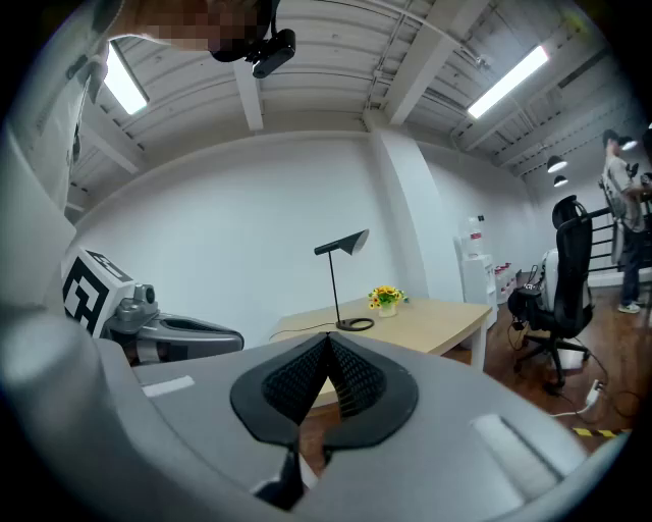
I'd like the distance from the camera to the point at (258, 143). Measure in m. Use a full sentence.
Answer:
The point at (258, 143) is at a depth of 1.37 metres.
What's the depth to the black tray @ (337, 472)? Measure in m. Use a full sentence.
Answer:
I can't tell, because I don't see any black tray.
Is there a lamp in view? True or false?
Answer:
true
